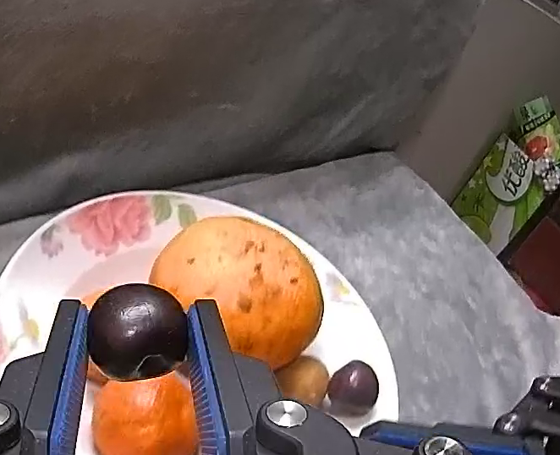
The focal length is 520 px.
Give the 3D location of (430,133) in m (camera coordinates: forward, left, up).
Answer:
(0.560, -0.171, 0.100)

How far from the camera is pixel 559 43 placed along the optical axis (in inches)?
26.44

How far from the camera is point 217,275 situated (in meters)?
0.196

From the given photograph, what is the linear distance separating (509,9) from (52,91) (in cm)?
47.5

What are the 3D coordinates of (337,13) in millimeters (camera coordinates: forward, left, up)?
(293, -40, 125)

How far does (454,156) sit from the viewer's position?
67.4 cm

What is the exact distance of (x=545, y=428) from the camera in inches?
5.76

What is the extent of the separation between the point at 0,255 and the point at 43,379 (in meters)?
0.160

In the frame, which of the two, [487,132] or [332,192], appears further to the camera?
[487,132]

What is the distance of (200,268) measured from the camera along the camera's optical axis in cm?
19.8

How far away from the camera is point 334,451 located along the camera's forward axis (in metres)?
0.077

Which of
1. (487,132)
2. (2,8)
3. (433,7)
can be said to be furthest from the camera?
(487,132)

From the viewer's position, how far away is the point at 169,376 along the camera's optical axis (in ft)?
0.586

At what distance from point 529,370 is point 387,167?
0.205 m

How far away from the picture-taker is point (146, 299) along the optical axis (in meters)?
0.114

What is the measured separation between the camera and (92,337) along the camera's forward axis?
0.110 m

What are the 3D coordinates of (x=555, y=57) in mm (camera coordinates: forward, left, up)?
(693, -441, 238)

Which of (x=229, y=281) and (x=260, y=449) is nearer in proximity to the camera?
(x=260, y=449)

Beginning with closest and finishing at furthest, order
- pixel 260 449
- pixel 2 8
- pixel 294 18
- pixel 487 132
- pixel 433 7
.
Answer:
1. pixel 260 449
2. pixel 2 8
3. pixel 294 18
4. pixel 433 7
5. pixel 487 132

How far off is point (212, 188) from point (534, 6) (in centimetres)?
46.1

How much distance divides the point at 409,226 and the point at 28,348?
292 millimetres

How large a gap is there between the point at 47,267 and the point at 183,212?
0.259 ft

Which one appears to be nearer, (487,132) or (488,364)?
(488,364)
